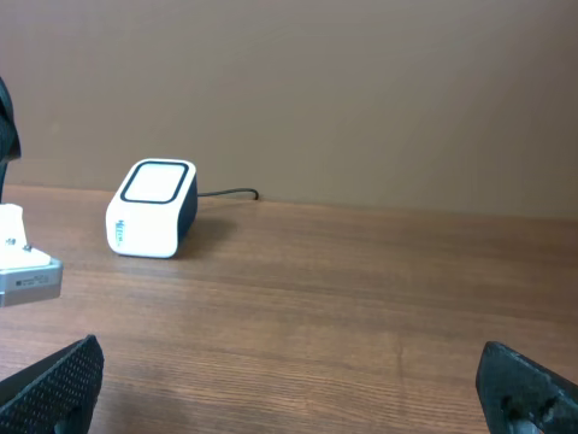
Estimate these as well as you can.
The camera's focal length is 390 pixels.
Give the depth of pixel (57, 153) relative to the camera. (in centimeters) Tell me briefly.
Relative to the camera, pixel (57, 153) sits at a depth of 64.8 cm.
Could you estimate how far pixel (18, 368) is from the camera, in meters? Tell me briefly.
Seen from the camera, pixel (18, 368) lies at a depth of 0.320 m.
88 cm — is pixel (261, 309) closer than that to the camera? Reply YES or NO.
YES
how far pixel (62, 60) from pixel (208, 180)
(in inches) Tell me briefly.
distance from pixel (62, 60) to pixel (208, 180) is roughly 10.9 in
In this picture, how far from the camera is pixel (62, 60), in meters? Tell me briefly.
The range from the camera to pixel (62, 60) is 0.579 m.
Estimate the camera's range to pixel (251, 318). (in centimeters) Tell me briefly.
From the viewpoint of this photo, pixel (251, 318) is 38.3 cm away.
